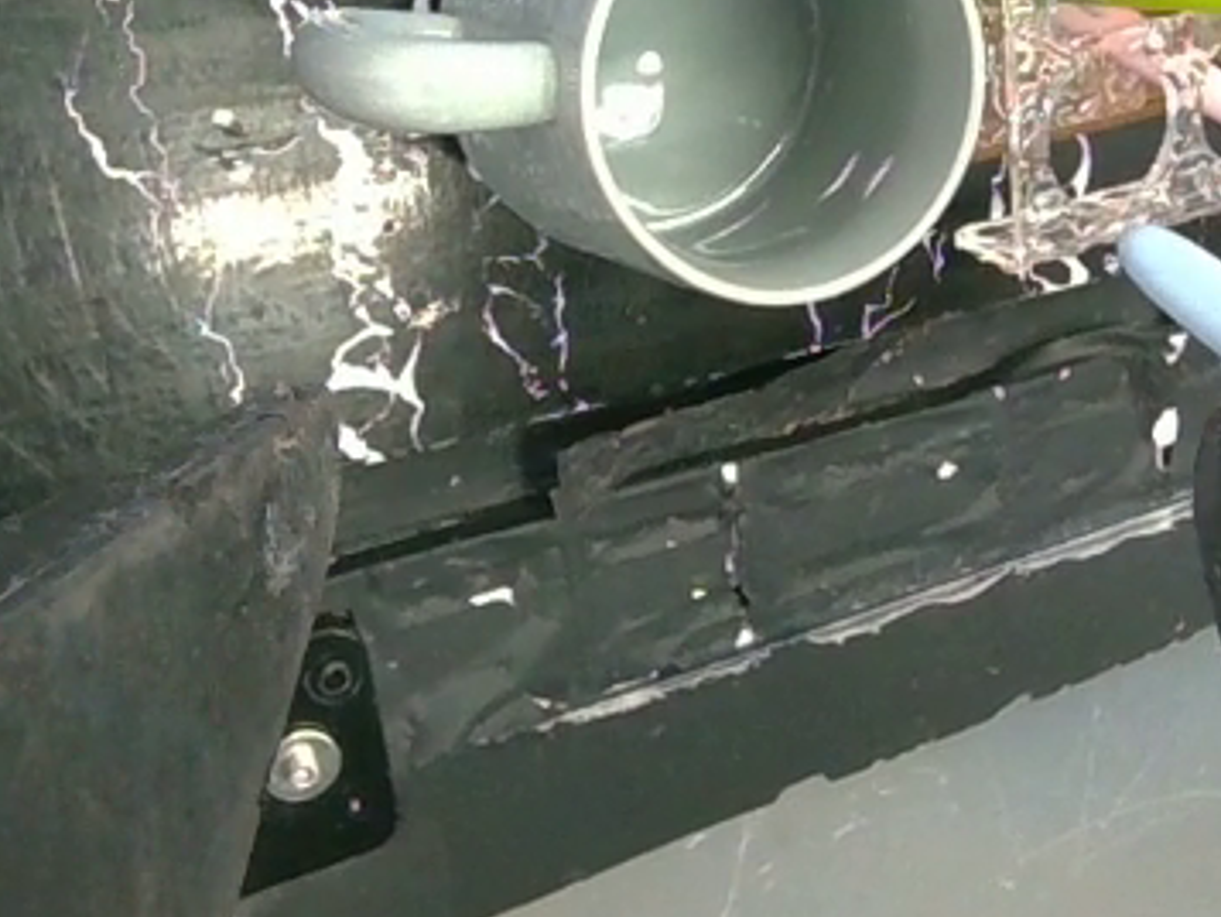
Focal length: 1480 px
[request] Please estimate the real-world length of the handle @ (401, 76), taking its longest visible dimension. Answer in cm.
[reply] 5.0
[request] At what distance from the camera does the handle @ (401, 76) appear in cm?
[reply] 26.8
[request] I'd like the distance from the camera to the grey mug. Answer in cm.
[reply] 38.1
